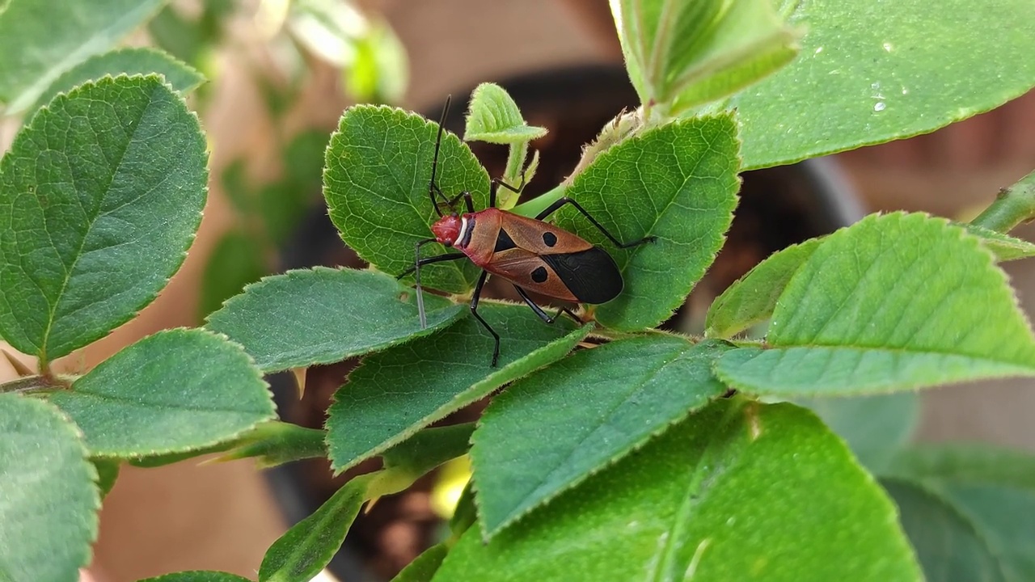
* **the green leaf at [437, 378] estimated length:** 22 millimetres
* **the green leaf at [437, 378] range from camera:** 91 millimetres
